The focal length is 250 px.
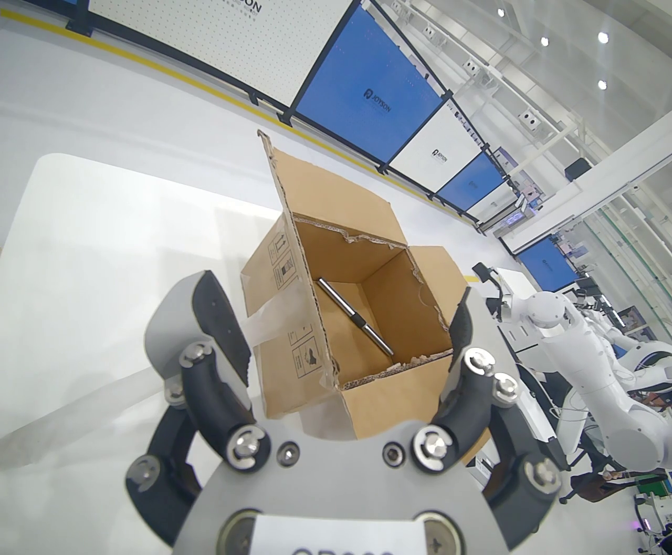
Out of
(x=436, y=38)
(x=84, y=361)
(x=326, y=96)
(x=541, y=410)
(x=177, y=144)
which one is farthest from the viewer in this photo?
(x=436, y=38)

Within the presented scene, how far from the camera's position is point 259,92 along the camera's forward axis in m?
2.008

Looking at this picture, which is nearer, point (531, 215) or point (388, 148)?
point (388, 148)

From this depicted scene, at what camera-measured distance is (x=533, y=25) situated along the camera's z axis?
4002 mm

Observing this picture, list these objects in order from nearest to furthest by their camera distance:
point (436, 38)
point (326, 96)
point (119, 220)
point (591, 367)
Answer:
point (119, 220) < point (591, 367) < point (326, 96) < point (436, 38)

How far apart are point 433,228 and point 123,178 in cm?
338.0

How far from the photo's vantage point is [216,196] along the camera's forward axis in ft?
1.605

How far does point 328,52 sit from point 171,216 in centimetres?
229.2

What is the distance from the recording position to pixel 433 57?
4151 mm

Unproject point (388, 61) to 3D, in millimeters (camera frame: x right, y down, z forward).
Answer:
(410, -1897, 2118)

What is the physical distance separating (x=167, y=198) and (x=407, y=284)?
474 millimetres

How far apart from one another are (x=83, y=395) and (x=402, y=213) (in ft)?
9.789

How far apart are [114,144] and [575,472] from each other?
3997mm

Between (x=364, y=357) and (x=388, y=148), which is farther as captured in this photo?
(x=388, y=148)

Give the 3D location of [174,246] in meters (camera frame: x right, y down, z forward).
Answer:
(-0.262, -0.050, 0.384)

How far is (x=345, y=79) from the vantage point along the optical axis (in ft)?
7.044

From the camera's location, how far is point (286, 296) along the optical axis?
0.307m

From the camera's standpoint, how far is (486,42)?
177.57 inches

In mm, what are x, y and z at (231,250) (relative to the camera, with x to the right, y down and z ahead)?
(-198, -49, 448)

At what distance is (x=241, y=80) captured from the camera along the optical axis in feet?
6.204

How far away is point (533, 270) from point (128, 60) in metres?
6.549

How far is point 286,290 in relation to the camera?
30.8cm

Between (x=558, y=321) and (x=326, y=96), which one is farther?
(x=326, y=96)
